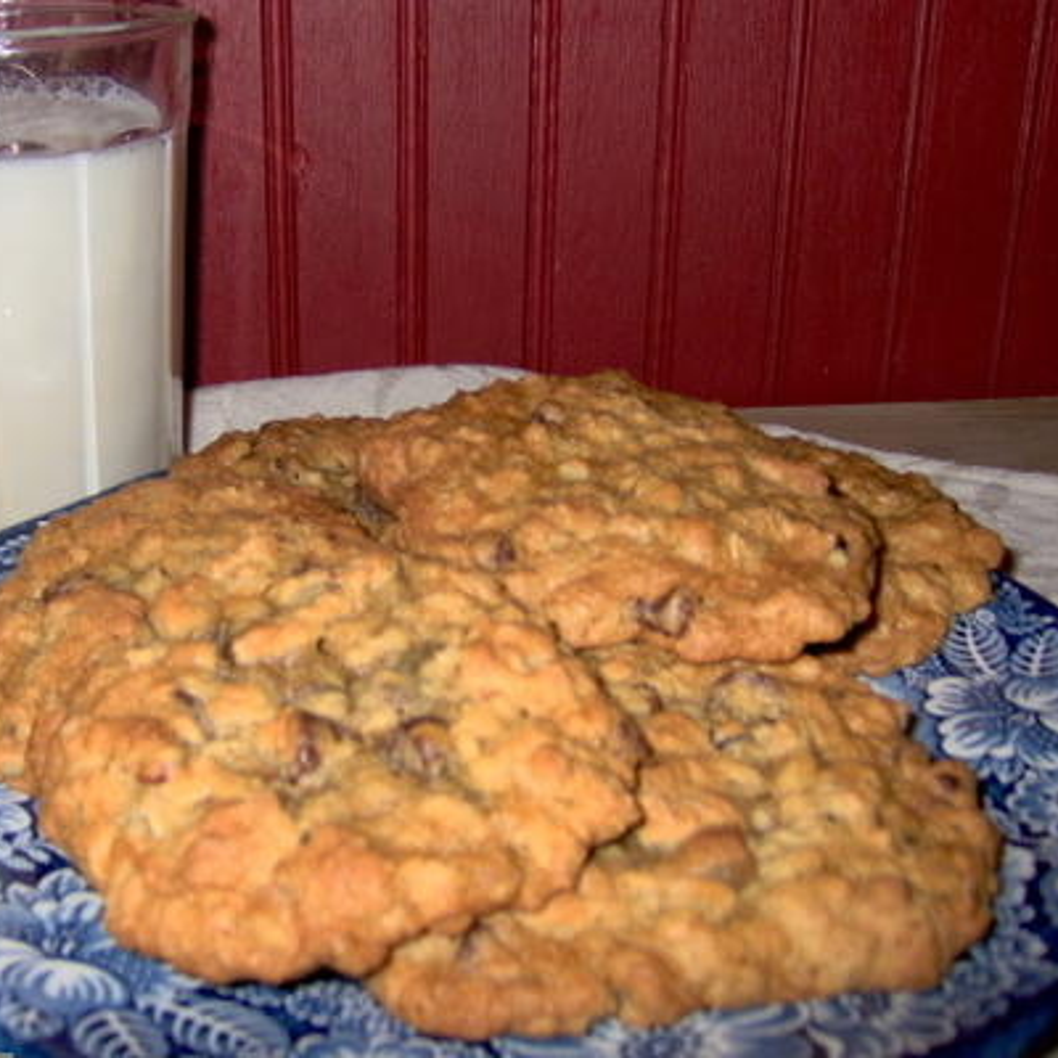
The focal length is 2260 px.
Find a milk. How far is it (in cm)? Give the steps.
Pixel: (9, 297)
Edges: (9, 85), (14, 519)
Apparent size = √((14 - 9)² + (519 - 85)²) = 434 px
True size ≈ 9.3 cm
Depth = focal length × true size / apparent size = 2260 × 9.3 / 434 = 48.4 cm
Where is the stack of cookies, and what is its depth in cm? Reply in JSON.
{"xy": [503, 707], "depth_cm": 34.1}
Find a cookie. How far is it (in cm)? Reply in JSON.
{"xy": [284, 728], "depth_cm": 33.6}
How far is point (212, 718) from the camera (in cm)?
34.1
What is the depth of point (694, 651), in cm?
36.2
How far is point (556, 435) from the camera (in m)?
0.411
